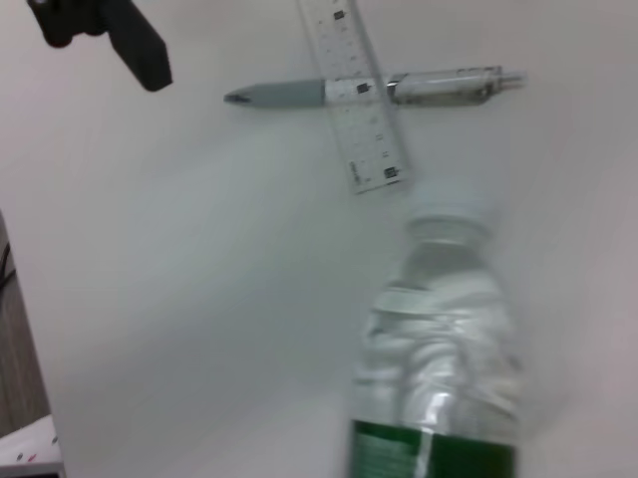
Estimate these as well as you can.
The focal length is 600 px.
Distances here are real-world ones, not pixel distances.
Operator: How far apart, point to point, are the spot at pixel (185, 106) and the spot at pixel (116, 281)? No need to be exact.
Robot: 101mm
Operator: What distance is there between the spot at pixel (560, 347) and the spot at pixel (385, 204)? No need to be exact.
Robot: 97mm
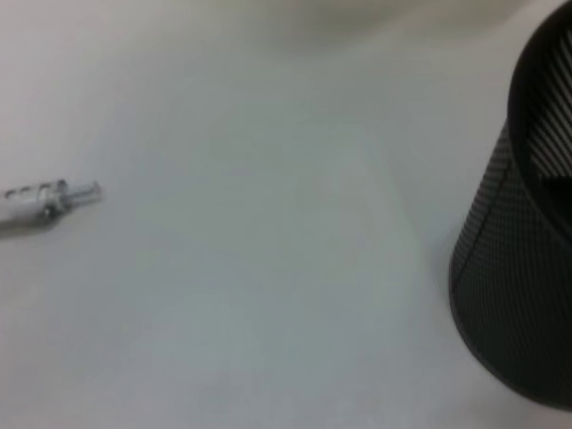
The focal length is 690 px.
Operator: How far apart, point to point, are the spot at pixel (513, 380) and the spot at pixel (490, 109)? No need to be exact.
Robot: 104mm
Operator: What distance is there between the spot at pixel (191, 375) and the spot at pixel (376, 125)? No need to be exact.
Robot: 114mm
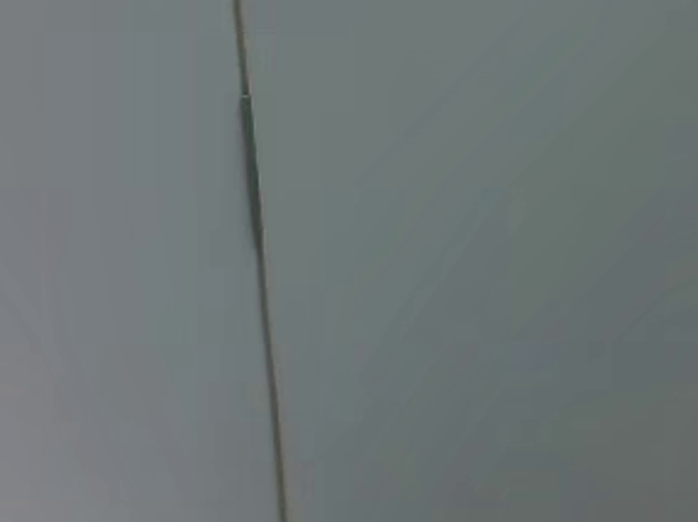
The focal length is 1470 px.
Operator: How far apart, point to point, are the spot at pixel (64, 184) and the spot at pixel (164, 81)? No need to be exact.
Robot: 61mm
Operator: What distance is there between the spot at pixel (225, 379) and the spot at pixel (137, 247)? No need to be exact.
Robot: 55mm
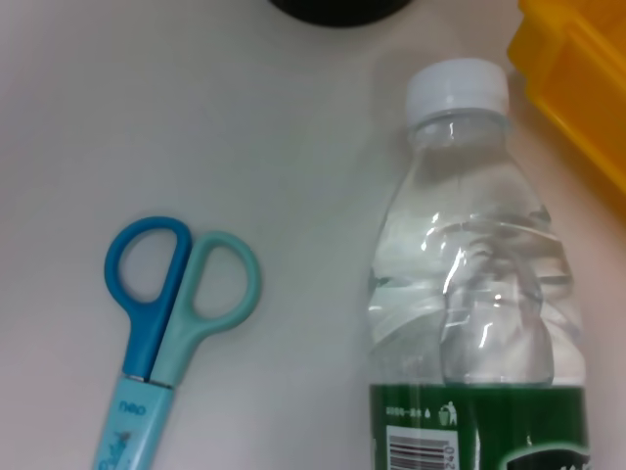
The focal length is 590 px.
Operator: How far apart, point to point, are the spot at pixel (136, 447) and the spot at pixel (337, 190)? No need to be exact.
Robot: 108mm
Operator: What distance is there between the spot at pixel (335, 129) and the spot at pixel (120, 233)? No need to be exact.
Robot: 86mm
